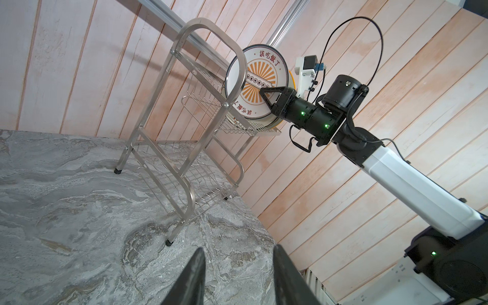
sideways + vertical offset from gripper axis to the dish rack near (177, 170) Left 13.2 centimetres, down 10.5 centimetres
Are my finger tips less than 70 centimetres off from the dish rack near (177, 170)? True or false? True
